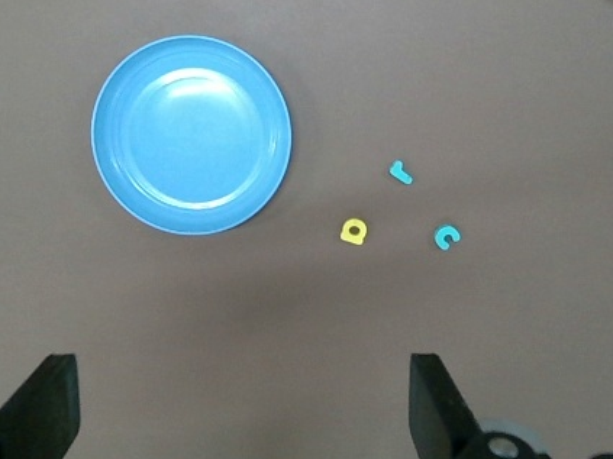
<question>What is the distance between the camera and the blue plate, in centimetres? Roughly is fine. Answer in JSON.</question>
<answer>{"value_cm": 57}</answer>
<question>Would the blue plate make it through a 30 cm-wide passage? Answer in JSON.</question>
<answer>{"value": true}</answer>
